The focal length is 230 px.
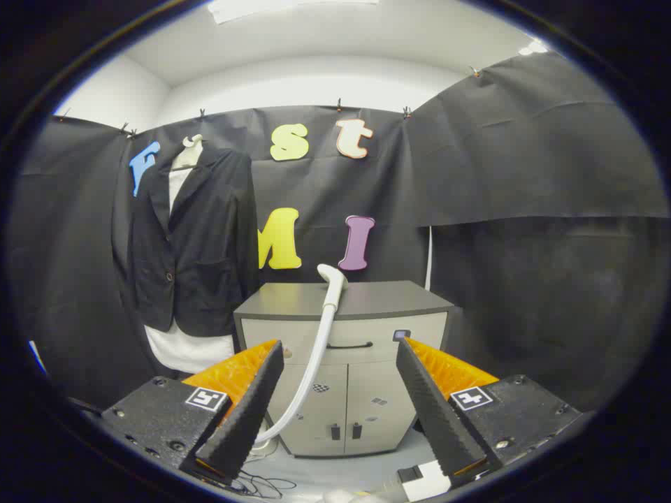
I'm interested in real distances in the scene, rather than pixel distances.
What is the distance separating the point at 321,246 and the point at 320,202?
234mm

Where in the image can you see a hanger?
[191, 145]

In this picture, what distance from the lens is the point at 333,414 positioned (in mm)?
516

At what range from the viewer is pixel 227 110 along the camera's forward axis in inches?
36.74

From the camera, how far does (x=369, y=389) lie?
1.681ft

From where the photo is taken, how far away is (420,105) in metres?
0.89

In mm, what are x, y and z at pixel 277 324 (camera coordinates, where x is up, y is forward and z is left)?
(-183, 470, 130)

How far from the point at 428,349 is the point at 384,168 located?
109.3 cm

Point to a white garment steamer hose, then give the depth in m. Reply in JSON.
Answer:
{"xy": [316, 356], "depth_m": 0.399}

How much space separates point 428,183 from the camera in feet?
3.06

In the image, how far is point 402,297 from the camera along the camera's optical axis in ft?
1.98

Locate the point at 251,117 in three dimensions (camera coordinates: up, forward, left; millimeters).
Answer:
(812, 950, 443)

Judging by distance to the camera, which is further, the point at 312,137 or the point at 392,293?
the point at 312,137

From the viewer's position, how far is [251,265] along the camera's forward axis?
24.13 inches

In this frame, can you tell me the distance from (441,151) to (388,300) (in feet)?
2.46

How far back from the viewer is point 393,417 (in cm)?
53.9

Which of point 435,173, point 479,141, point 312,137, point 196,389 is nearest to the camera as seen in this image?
point 196,389

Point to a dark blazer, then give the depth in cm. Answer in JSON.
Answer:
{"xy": [197, 244], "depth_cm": 52.9}

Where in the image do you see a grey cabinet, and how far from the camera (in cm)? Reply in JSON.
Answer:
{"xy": [351, 363], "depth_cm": 49.7}

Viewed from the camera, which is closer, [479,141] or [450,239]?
[479,141]

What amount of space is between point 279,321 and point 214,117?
4.139ft
